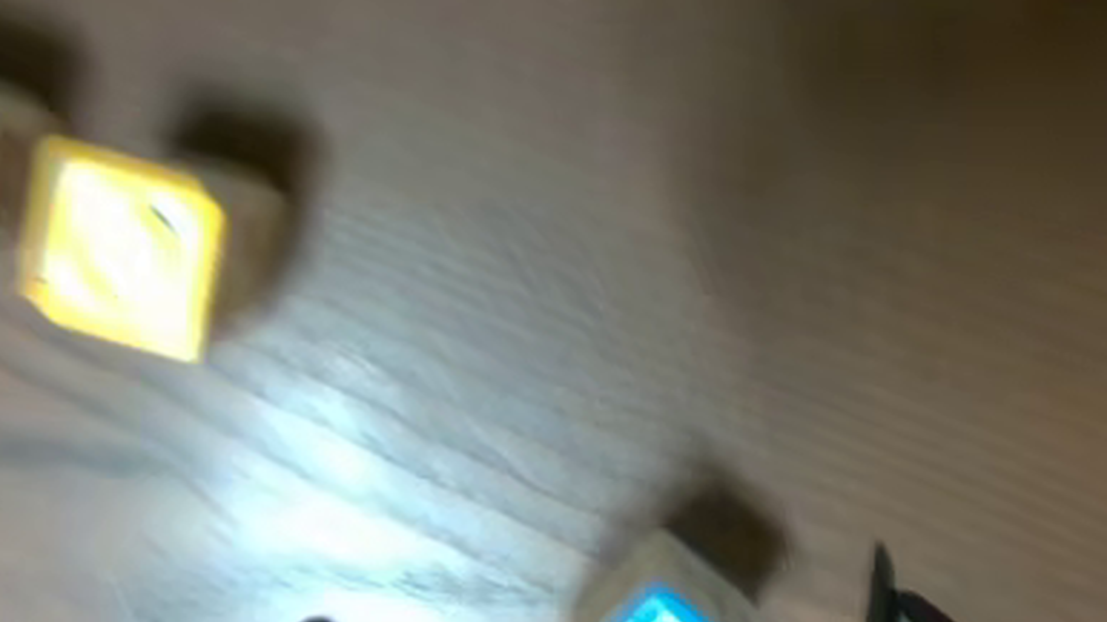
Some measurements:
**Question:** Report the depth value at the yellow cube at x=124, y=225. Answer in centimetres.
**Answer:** ~16.1 centimetres

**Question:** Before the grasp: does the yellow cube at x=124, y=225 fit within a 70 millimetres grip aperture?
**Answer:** Yes

